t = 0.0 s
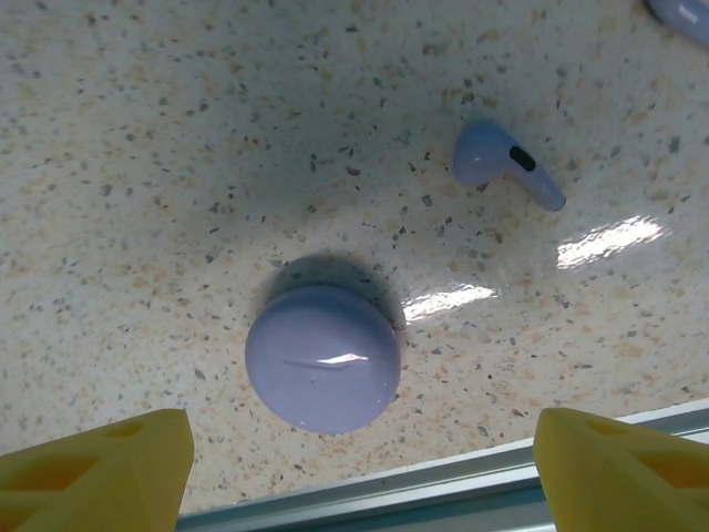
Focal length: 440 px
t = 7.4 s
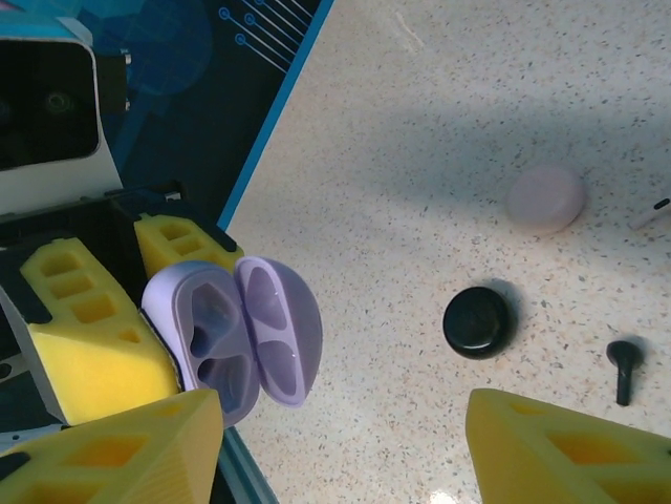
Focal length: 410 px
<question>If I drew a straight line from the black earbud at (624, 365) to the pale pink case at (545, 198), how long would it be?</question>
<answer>~10.8 centimeters</answer>
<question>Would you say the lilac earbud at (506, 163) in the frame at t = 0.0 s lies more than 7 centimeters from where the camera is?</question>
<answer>yep</answer>
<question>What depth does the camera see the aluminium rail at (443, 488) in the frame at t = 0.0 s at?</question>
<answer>16.5 centimeters, roughly.</answer>
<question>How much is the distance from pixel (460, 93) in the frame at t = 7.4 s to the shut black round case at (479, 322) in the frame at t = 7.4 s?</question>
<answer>It's about 22.5 centimeters.</answer>
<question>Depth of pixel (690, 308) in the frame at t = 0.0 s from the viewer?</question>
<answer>12.1 centimeters from the camera.</answer>
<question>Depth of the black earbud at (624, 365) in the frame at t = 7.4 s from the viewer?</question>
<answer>It's about 20.8 centimeters away.</answer>
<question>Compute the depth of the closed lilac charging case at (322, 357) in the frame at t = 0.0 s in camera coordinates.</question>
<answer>The camera is 12.7 centimeters from the closed lilac charging case at (322, 357) in the frame at t = 0.0 s.</answer>
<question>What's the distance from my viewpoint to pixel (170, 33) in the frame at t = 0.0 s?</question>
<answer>Close to 11.8 centimeters.</answer>
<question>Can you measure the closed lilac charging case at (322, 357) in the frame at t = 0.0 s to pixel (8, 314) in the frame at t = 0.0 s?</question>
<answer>My estimate is 13.4 centimeters.</answer>
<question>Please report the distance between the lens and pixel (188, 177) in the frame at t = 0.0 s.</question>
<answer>About 13.3 centimeters.</answer>
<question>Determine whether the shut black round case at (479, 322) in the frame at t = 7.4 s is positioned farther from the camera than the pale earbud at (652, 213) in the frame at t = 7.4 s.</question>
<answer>yep</answer>
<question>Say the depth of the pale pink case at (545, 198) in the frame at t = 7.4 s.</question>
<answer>Roughly 26.1 centimeters.</answer>
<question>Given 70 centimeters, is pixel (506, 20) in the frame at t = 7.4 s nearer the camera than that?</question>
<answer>yep</answer>
